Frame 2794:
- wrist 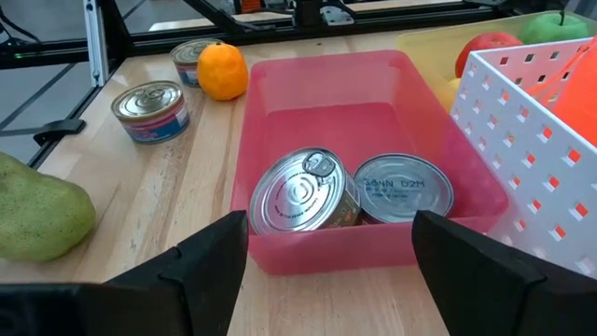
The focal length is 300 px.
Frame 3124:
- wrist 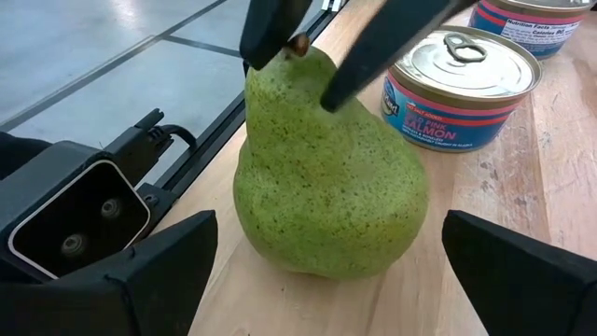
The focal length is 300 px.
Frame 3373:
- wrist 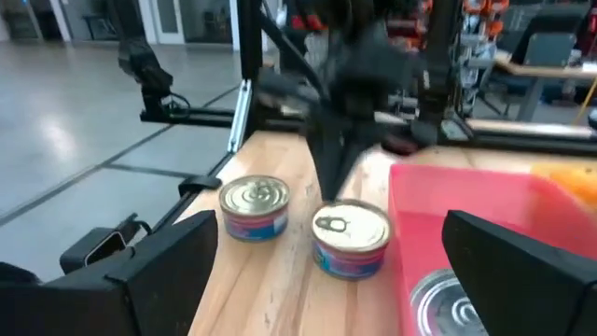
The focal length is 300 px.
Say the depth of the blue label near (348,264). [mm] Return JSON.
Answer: {"value_mm": 295}
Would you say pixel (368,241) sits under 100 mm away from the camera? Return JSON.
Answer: {"value": false}
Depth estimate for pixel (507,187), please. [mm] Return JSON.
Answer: {"value_mm": 369}
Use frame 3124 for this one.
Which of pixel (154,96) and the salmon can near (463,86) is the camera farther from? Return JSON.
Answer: {"value": "pixel (154,96)"}
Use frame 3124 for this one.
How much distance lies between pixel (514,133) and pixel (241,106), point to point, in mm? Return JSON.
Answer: {"value_mm": 186}
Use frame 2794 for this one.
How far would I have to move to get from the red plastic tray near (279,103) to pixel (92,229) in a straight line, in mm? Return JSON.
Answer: {"value_mm": 254}
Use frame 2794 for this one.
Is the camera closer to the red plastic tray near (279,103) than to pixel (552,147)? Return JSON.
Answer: {"value": false}
